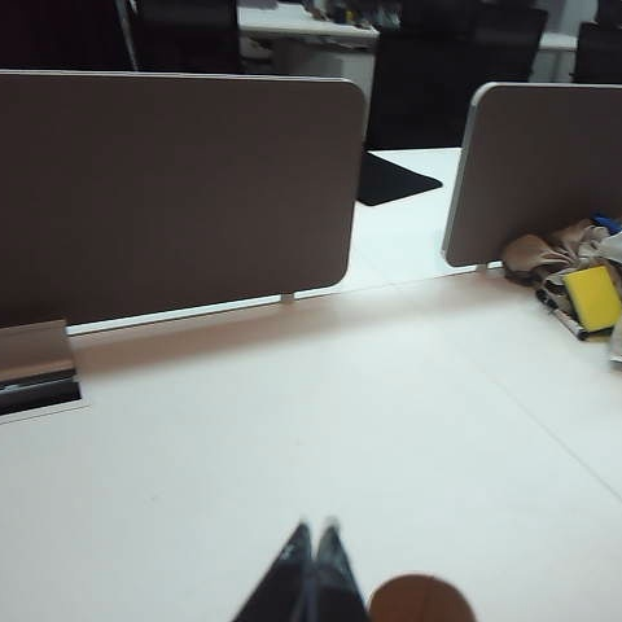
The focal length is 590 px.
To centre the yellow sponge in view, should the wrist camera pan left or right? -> right
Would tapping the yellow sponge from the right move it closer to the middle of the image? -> yes
